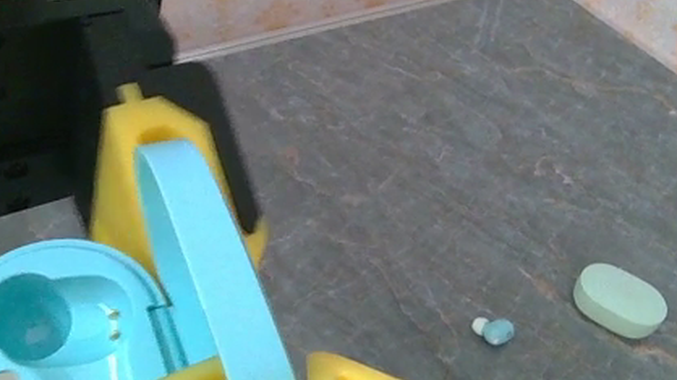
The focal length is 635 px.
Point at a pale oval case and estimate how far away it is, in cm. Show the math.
Position in the image: (621, 299)
Endpoints: (606, 328), (633, 275)
Apparent span = sqrt((633 - 606)^2 + (328 - 275)^2) = 59 px
True span ≈ 4.4 cm
Distance from the camera = focal length * true span / apparent span = 635 * 4.4 / 59 = 47.4 cm
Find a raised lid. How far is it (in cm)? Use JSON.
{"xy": [198, 251], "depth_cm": 8.3}
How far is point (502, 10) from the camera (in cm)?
76.4
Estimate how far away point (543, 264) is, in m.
0.49
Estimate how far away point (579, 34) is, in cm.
72.6
